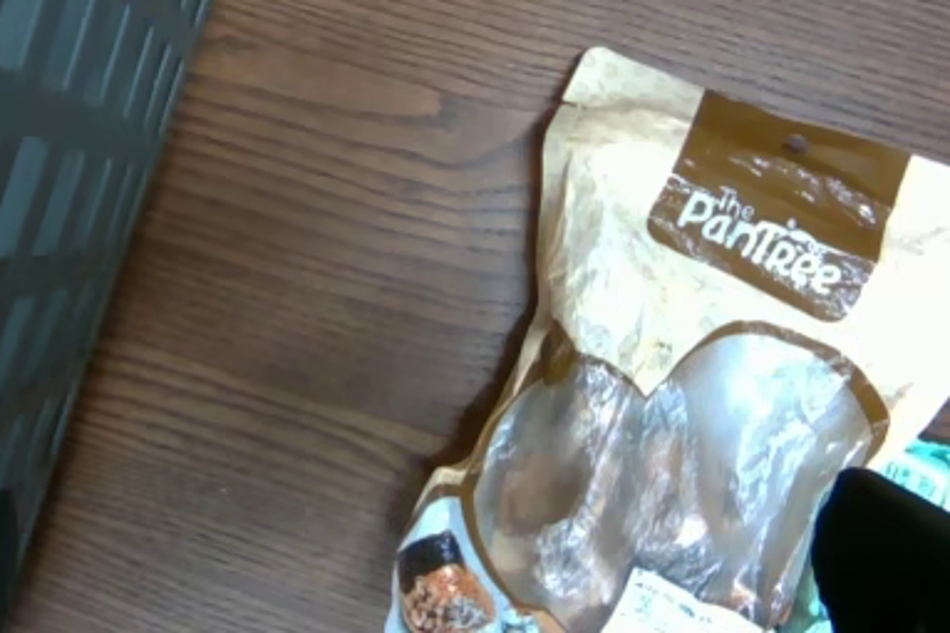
- Which direction of camera yaw, left or right, would bring the snack pouch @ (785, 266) closer to the middle of the image?
= right
- Which side of the image is free of the snack pouch, left or right?
= left
